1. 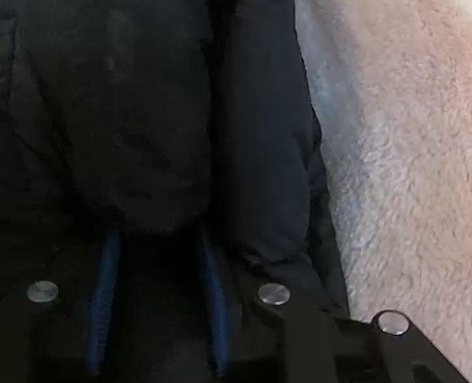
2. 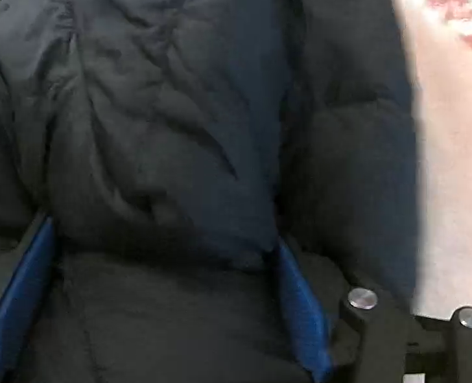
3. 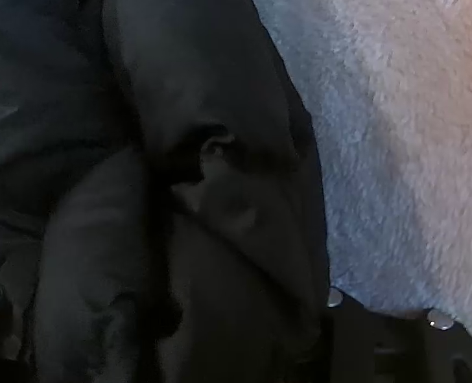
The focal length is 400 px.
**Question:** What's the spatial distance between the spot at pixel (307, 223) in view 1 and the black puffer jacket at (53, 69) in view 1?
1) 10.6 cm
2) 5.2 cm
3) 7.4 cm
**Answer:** 3)

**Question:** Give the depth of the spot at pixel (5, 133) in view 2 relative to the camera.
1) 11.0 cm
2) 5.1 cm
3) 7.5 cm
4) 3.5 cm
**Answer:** 1)

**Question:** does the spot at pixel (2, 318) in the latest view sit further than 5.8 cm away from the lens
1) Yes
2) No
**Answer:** 1)

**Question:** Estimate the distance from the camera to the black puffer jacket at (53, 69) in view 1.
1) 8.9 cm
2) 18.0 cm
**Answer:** 1)

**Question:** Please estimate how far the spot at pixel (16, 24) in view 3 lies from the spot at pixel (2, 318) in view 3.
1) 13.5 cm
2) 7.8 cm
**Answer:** 2)

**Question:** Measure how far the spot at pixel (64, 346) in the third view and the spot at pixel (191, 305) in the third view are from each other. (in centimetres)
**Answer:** 2.8 cm.

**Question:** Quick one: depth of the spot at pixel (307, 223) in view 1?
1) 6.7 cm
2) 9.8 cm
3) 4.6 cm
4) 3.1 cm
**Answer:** 2)

